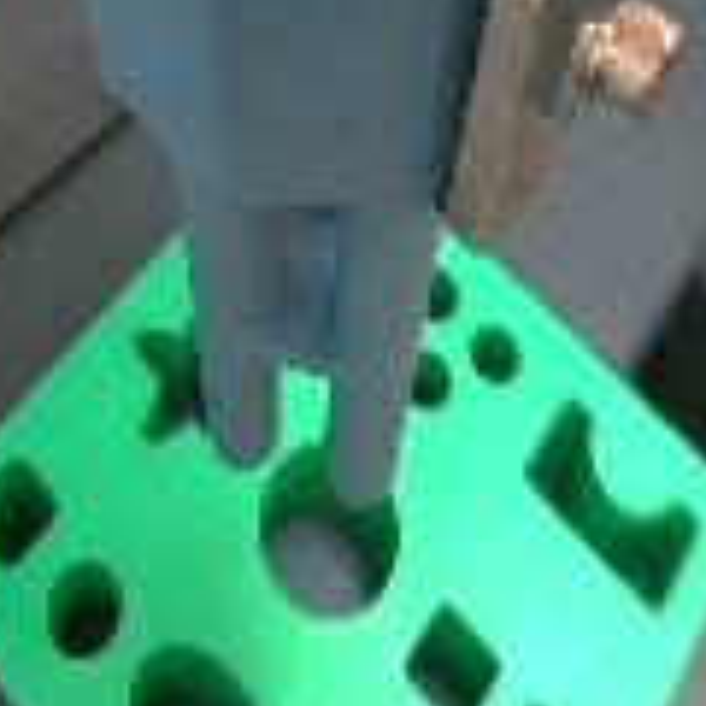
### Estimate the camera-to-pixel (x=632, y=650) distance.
358 mm

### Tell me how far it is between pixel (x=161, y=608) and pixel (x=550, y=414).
167 mm

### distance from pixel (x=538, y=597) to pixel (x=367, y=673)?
69 mm

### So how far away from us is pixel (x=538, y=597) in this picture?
360 mm

